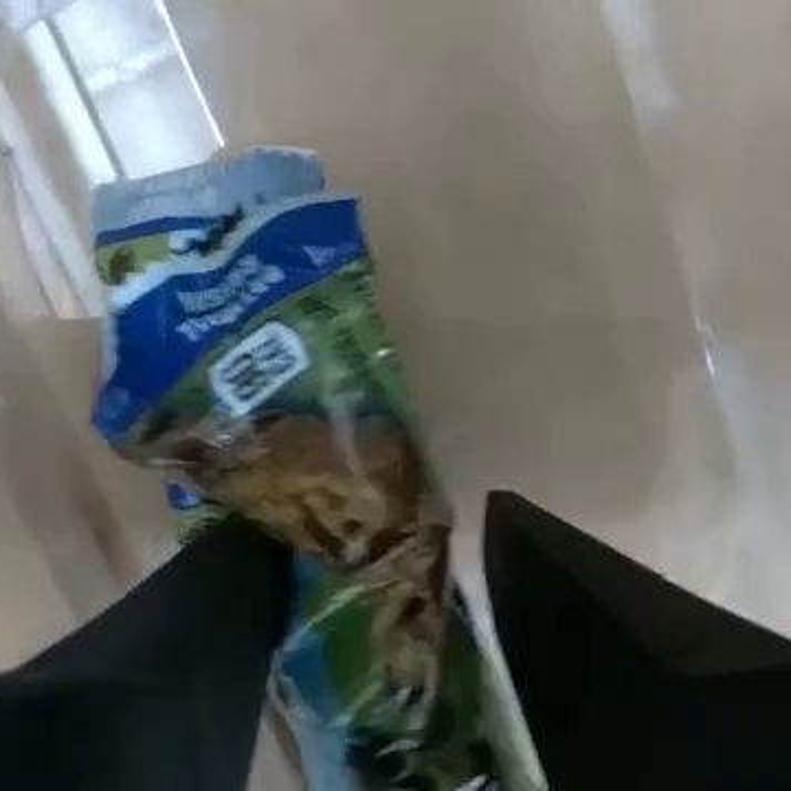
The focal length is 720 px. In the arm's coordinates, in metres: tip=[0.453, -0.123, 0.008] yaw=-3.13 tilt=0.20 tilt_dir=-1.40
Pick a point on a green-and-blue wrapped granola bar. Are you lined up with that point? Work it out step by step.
Green-and-blue wrapped granola bar: pixel (271, 429)
Where the gripper would land: (378, 518)
Gap right in the image ≈ -0.014 m
Gap up in the image ≈ 0.018 m
Image right, in the arm's axes = (cos(yaw), sin(yaw)) = (cos(-3.13), sin(-3.13)) = (-1.000, -0.012)
Image up, in the arm's axes = (-sin(yaw), cos(yaw)) = (0.012, -1.000)
Move = gap right × image right + gap up × image up = -0.014 × (-1.000, -0.012) + 0.018 × (0.012, -1.000) = (0.014, -0.018) m
Target = tip + move = (0.453, -0.123) + (0.014, -0.018) = (0.467, -0.141) m
Length of the move = √(0.014² + (-0.018)²) = 0.023 m
Lined up (within 0.02 m)? 0.023 ≥ 0.02, so no
